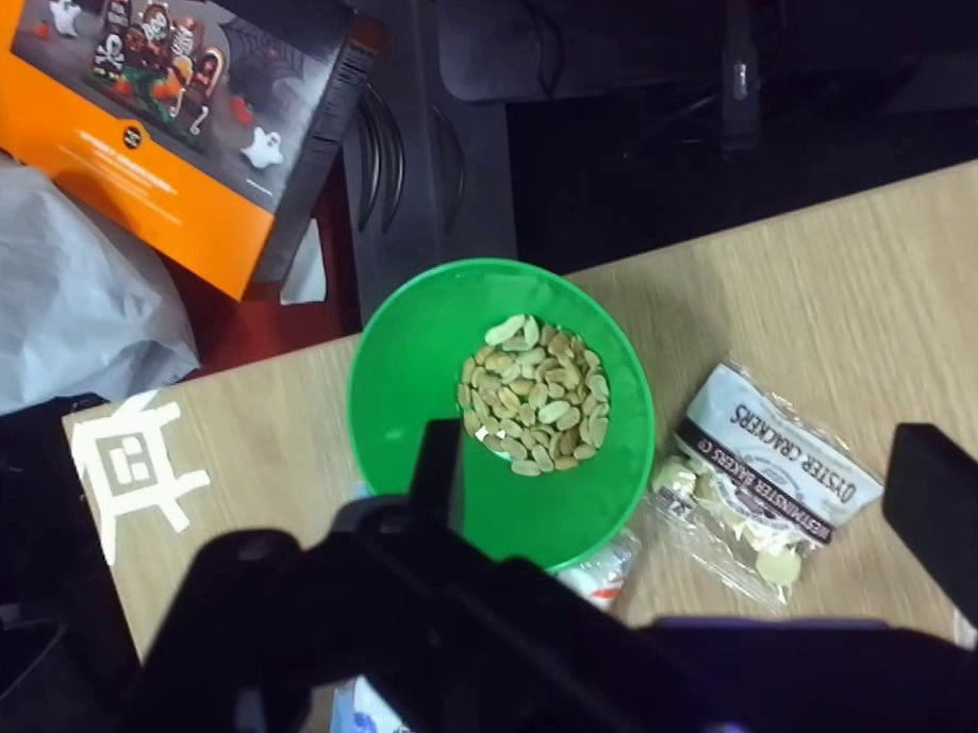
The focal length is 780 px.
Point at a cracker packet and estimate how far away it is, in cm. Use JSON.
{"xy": [761, 484], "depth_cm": 41.0}
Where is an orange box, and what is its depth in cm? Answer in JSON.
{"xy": [160, 82], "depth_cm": 67.2}
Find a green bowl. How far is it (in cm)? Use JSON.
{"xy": [543, 518], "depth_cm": 42.6}
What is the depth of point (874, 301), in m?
0.385
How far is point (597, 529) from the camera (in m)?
0.394
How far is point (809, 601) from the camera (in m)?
0.422
